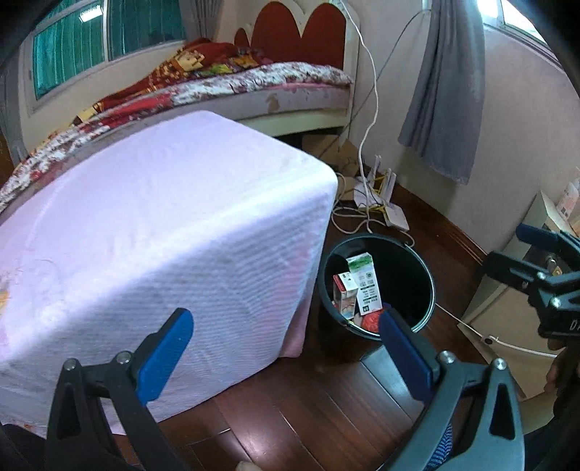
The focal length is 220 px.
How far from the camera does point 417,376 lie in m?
0.064

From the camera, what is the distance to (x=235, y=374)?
382 mm

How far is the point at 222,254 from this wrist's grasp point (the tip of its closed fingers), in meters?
0.094

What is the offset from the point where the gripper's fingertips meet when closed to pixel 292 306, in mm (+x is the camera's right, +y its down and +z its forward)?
(15, 54, 196)

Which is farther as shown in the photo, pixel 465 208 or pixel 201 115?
pixel 465 208

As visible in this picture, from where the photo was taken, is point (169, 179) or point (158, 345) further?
point (169, 179)

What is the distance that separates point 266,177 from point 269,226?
0.189 ft

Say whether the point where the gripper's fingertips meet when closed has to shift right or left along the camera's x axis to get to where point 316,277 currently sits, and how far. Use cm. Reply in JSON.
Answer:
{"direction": "right", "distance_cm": 5.4}

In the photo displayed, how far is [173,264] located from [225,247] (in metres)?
0.050

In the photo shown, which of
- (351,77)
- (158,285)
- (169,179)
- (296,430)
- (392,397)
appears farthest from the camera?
(351,77)

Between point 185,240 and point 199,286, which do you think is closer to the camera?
point 185,240

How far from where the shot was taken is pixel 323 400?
16.94 inches

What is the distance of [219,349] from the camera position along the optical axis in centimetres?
29.7

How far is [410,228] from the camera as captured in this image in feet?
2.732

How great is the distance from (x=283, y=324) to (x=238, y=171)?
24.4 cm

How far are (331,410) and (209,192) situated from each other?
1.706ft

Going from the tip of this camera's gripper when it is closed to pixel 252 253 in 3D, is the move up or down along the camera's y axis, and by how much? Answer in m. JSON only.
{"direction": "up", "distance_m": 0.029}

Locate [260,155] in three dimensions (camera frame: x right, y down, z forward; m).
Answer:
(-0.030, -0.120, 0.271)

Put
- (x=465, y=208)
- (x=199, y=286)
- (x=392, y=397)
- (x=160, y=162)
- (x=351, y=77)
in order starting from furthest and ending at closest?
(x=351, y=77), (x=465, y=208), (x=392, y=397), (x=160, y=162), (x=199, y=286)

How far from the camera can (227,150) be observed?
29.2cm

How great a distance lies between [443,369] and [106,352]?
30.1cm

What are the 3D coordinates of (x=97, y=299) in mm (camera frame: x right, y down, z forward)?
(-167, 47, 144)

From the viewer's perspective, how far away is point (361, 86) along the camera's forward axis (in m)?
0.807

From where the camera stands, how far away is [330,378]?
46.9 cm

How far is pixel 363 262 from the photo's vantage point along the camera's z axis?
44.3 cm

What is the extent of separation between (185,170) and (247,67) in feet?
4.451

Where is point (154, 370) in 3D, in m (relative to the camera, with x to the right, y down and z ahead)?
(-0.052, 0.049, 0.068)
